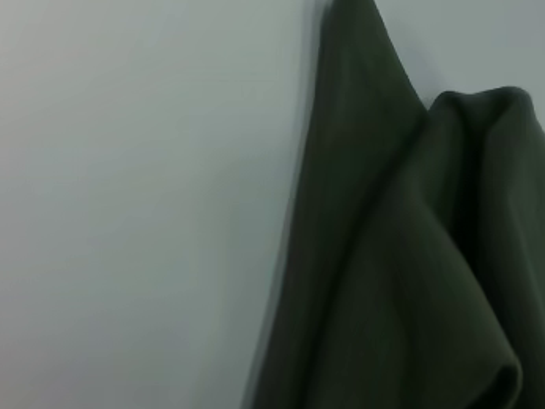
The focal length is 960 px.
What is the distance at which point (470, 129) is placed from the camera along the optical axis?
0.999 ft

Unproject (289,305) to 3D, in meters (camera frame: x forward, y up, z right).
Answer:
(0.222, -0.024, 0.004)

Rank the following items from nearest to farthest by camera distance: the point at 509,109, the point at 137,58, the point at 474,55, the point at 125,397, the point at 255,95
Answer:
the point at 125,397, the point at 137,58, the point at 255,95, the point at 509,109, the point at 474,55

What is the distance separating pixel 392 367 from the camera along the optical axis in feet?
0.699

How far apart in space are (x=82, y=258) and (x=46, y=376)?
2.3 cm

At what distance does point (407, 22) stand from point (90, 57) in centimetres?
16.7

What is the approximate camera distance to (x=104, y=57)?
19.3cm

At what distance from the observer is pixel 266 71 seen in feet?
0.803

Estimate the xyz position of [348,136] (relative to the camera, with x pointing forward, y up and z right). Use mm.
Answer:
(264, 19, 21)

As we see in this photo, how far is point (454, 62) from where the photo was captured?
1.179 feet

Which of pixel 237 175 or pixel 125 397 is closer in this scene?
pixel 125 397

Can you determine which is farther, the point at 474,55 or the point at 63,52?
the point at 474,55

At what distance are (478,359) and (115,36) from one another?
10.2cm

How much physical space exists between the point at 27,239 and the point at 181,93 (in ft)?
0.200

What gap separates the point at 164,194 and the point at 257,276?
0.033m

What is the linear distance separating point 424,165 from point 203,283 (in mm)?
99

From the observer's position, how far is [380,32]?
291 mm

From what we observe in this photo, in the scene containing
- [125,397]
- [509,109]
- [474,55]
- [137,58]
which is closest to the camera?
[125,397]

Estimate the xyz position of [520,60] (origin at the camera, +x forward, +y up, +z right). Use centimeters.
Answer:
(42.9, 6.4, 11.0)

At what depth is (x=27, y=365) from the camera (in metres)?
0.156

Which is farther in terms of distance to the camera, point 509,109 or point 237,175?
point 509,109

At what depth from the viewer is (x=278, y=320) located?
218mm

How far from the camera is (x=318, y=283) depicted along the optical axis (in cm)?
23.1
